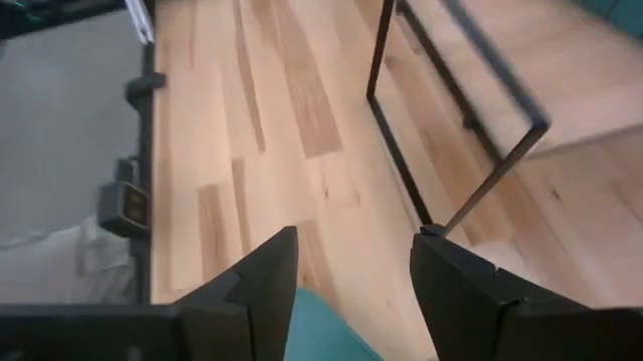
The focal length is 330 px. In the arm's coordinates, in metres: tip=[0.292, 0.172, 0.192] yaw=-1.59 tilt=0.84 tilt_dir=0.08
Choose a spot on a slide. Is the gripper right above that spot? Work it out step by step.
Slide: pixel (324, 336)
Where the gripper would land: (358, 309)
Offset right in the image ≈ -0.030 m
Offset up in the image ≈ -0.024 m
Image right, in the arm's axes = (cos(yaw), sin(yaw)) = (cos(-1.59), sin(-1.59)) = (-0.019, -1.000)
Image up, in the arm's axes = (-sin(yaw), cos(yaw)) = (1.000, -0.019)
Move = offset right · image right + offset up · image up = -0.030 · (-0.019, -1.000) + (-0.024) · (1.000, -0.019) = (-0.023, 0.030) m
Goal = tip + move = (0.292, 0.172) + (-0.023, 0.030) = (0.269, 0.202) m
Distance to move = √((-0.023)² + 0.030²) = 0.038 m
Lined up (within 0.02 m)? 0.038 ≥ 0.02, so no
